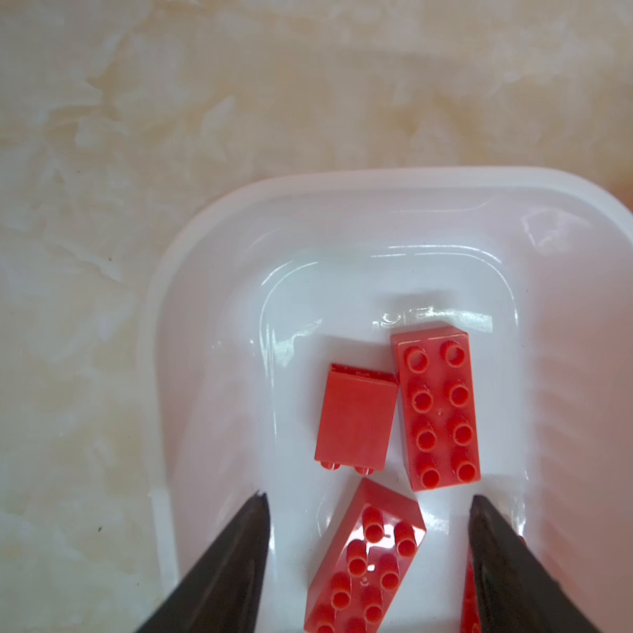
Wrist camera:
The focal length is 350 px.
What is the fingertip distance to the white tub seen at (417, 181)?
A. 0.040 meters
B. 0.190 meters
C. 0.416 meters
D. 0.087 meters

D

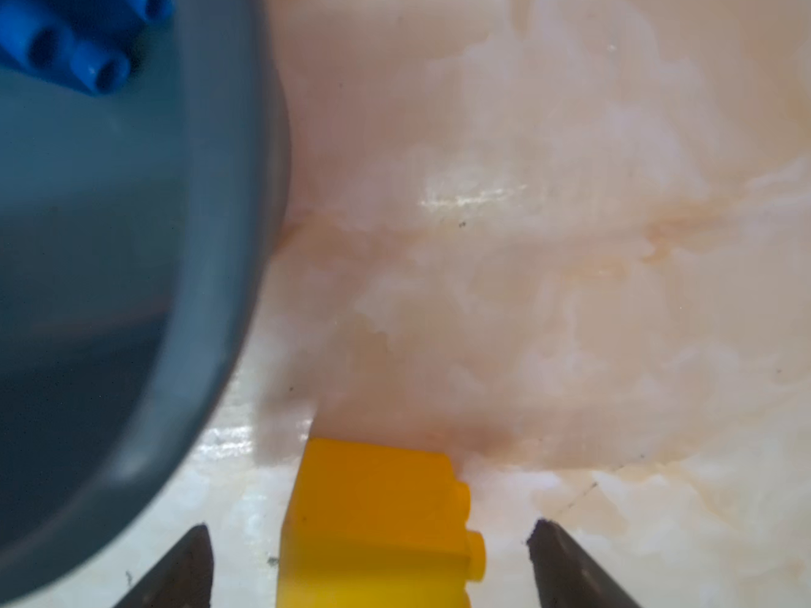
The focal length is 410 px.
What is the fingertip distance to the small yellow brick seen at (370, 553)? [meters]

0.013 meters

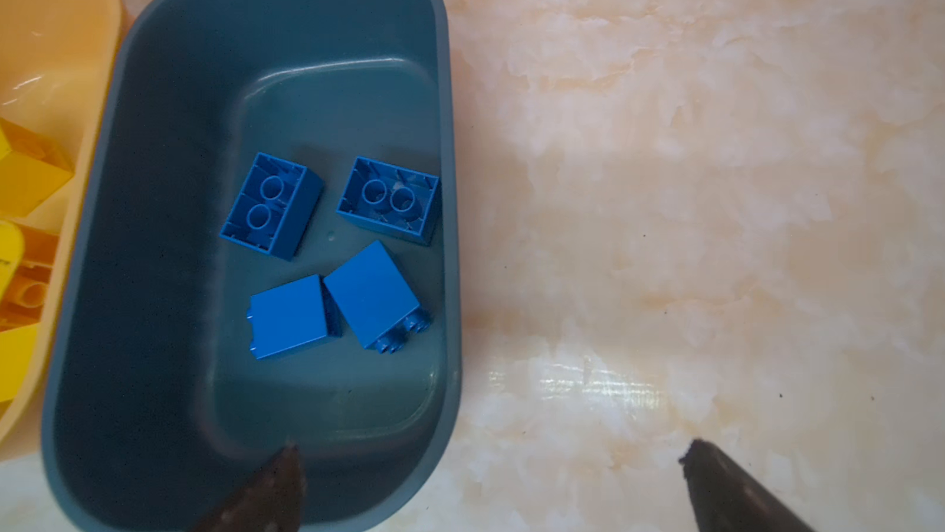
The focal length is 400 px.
What is the fingertip distance to the blue legos seen at (373, 294)?
A. 0.076 meters
B. 0.112 meters

B

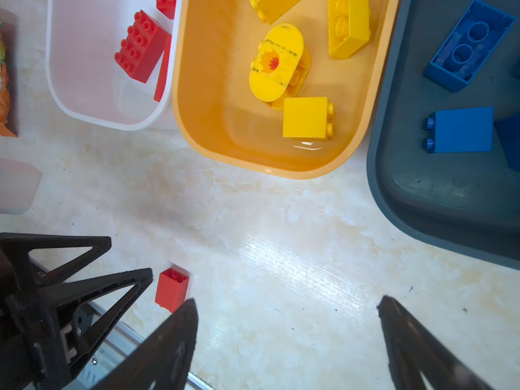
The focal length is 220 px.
What is the fingertip distance to the dark blue tub seen at (463, 188)?
A. 0.184 meters
B. 0.310 meters

A

